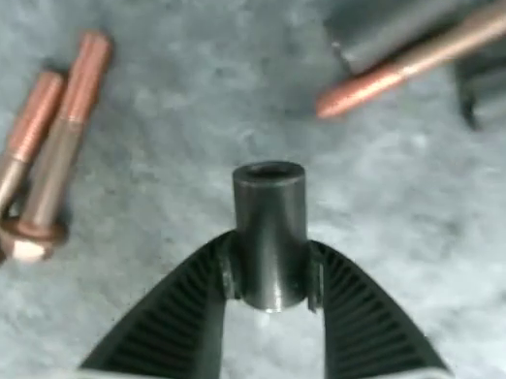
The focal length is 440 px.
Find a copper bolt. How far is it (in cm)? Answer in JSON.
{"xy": [31, 236], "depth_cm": 13.9}
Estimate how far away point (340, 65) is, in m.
0.136
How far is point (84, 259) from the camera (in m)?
0.152
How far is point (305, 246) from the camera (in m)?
0.119
